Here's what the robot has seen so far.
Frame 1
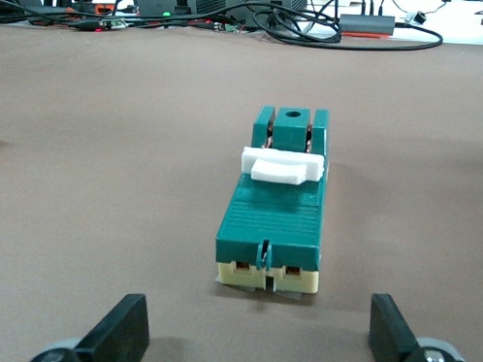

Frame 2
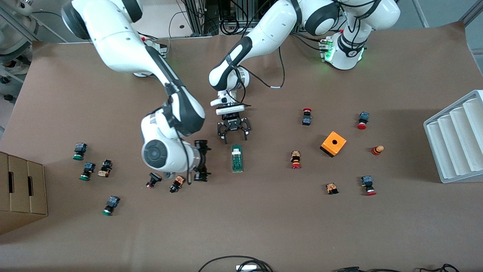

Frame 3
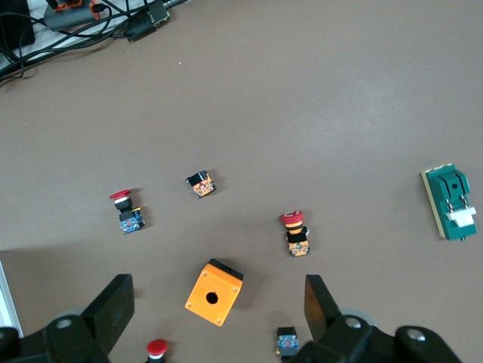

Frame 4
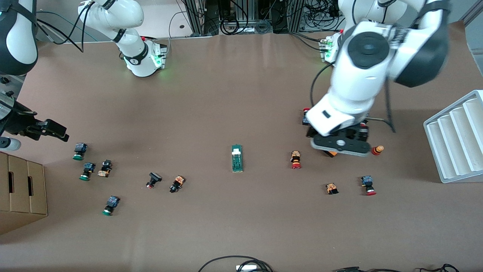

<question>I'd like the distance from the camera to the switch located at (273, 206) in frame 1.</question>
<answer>That's 6.8 in.</answer>
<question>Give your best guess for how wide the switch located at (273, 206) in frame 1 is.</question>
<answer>The switch located at (273, 206) in frame 1: about 1.7 in.</answer>
